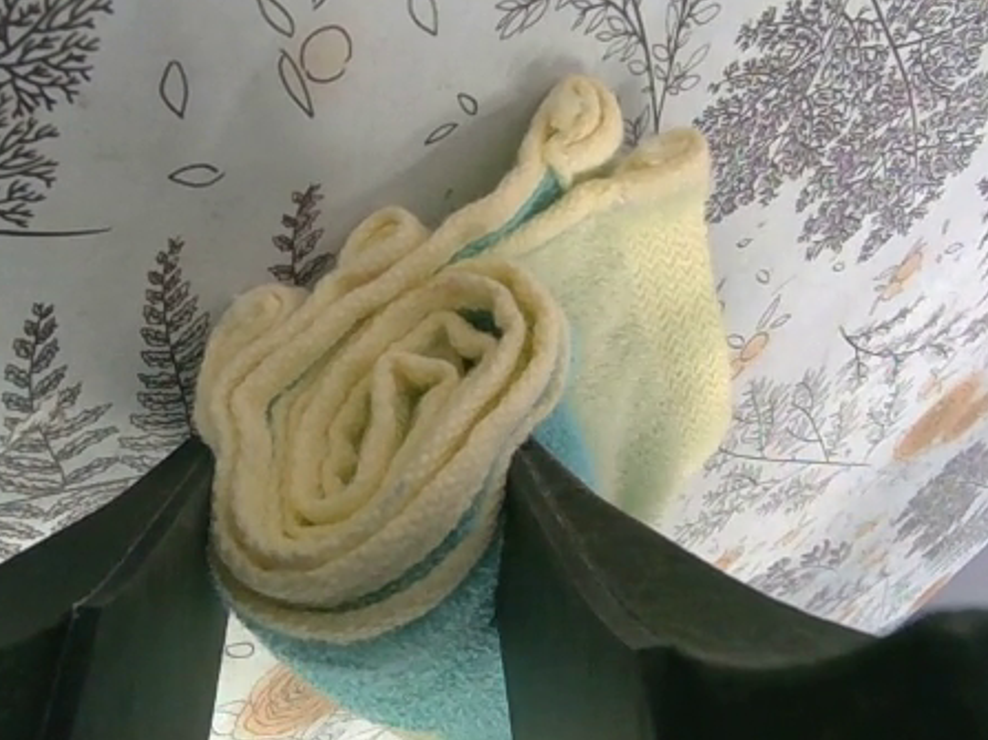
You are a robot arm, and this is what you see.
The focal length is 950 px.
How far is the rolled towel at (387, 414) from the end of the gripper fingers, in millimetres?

24

